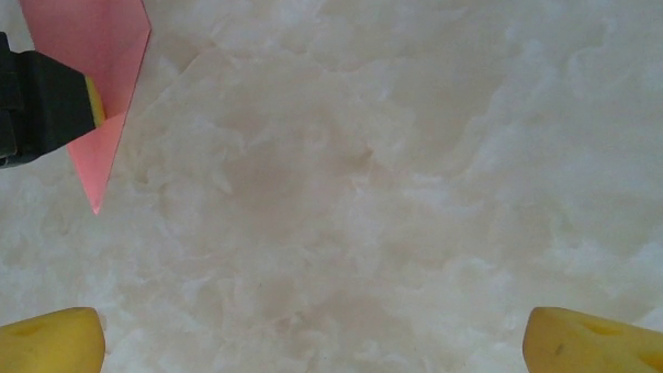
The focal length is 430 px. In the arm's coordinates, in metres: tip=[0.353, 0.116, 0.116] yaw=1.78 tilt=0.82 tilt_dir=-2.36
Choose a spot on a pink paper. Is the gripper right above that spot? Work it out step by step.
Pink paper: pixel (83, 11)
Spot straight below the gripper: (438, 294)
Offset right in the picture ≈ -0.252 m
Offset up in the picture ≈ 0.204 m
Picture right, in the arm's axes = (cos(yaw), sin(yaw)) = (cos(1.78), sin(1.78)) = (-0.208, 0.978)
Picture up, in the arm's axes = (-sin(yaw), cos(yaw)) = (-0.978, -0.208)
Move = offset right · picture right + offset up · picture up = -0.252 · (-0.208, 0.978) + 0.204 · (-0.978, -0.208) = (-0.147, -0.289) m
Target = tip + move = (0.353, 0.116) + (-0.147, -0.289) = (0.206, -0.173) m
Distance to move = √((-0.147)² + (-0.289)²) = 0.324 m
Lined up (within 0.02 m)? 0.324 ≥ 0.02, so no
